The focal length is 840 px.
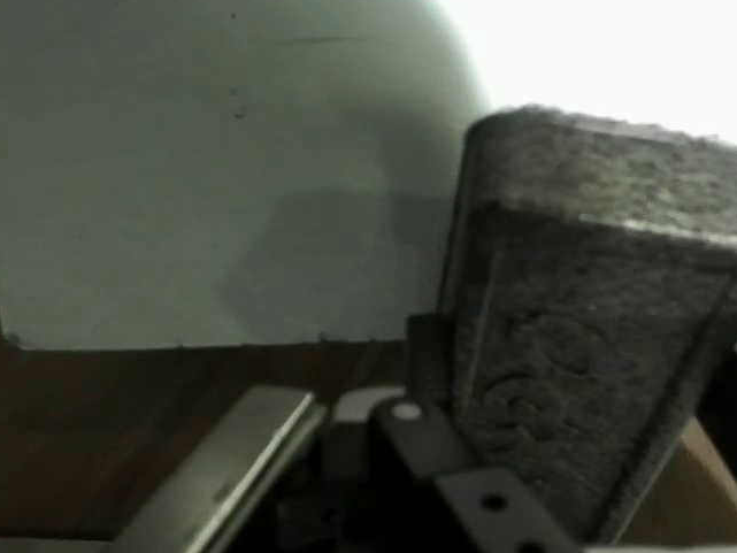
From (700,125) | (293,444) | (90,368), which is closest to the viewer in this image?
(293,444)

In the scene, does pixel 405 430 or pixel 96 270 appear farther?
pixel 96 270

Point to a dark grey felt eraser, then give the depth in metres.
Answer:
(615, 245), 0.126 metres

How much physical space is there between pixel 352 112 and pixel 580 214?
3.35 inches

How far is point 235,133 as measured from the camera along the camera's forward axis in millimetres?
205

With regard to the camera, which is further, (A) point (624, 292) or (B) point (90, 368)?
(B) point (90, 368)

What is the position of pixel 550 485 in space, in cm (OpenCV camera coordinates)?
(3.6, 4.1, 16.3)

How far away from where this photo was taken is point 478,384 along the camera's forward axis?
0.150m

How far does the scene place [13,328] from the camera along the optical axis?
22.6 centimetres

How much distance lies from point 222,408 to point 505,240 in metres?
0.443

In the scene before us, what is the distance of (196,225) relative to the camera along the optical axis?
0.210 meters

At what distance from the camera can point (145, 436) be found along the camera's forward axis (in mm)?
524

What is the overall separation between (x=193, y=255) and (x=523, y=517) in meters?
0.138

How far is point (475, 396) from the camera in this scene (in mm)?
152

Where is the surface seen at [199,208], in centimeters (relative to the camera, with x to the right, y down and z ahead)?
(-4.1, -1.7, 21.0)

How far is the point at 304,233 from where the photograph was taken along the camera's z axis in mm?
203

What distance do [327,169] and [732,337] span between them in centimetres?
10.2

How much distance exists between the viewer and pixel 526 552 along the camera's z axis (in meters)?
0.086
